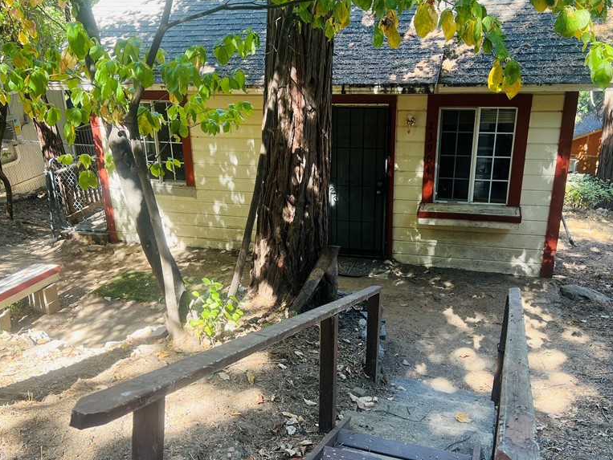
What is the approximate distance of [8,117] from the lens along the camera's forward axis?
53.2 ft

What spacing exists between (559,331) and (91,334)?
6279 mm

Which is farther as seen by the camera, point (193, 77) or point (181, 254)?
point (181, 254)

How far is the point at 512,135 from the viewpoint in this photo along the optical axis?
27.2 ft

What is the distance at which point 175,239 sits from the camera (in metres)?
10.1

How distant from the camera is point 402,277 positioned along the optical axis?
868 cm

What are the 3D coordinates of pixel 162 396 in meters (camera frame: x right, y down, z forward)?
(-0.49, 0.57, 1.75)

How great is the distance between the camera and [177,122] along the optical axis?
4.65 metres

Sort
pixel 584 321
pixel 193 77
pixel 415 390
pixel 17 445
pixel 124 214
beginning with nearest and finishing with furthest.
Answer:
pixel 17 445
pixel 193 77
pixel 415 390
pixel 584 321
pixel 124 214

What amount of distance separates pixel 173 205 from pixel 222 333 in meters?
5.46

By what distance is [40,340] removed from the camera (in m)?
5.97

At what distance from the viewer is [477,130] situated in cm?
835

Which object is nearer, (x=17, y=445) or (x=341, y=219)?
(x=17, y=445)

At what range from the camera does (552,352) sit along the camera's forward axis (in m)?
6.43

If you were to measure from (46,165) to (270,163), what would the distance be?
7.79m

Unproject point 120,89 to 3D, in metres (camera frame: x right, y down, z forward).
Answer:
(-1.24, -0.94, 3.48)

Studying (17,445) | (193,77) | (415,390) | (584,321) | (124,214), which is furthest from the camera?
(124,214)

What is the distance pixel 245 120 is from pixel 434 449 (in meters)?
6.58

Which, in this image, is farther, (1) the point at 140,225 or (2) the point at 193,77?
(1) the point at 140,225

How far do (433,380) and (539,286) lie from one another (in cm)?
342

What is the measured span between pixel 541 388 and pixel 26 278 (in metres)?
6.61

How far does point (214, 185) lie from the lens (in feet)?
31.5

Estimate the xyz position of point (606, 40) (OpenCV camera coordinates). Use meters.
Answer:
(4.84, -3.06, 8.89)
